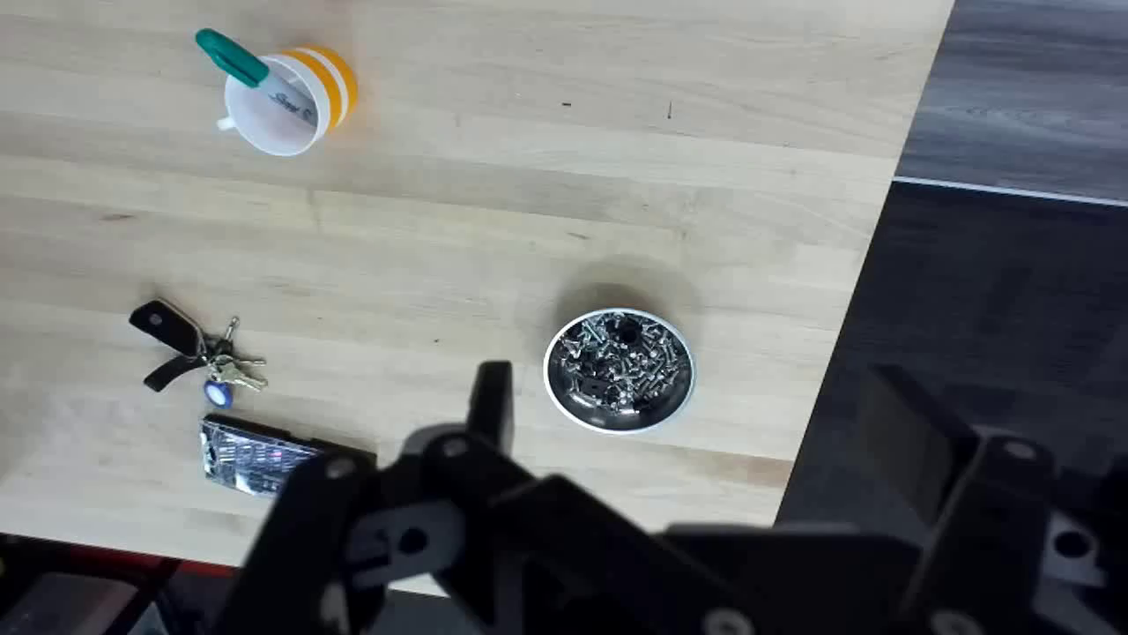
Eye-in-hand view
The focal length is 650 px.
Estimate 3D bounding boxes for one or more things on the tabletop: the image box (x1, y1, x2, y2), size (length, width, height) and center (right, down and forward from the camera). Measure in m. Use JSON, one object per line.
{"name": "metal bowl", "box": [543, 308, 696, 435], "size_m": [0.143, 0.136, 0.035], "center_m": [0.056, 0.050, 0.652]}

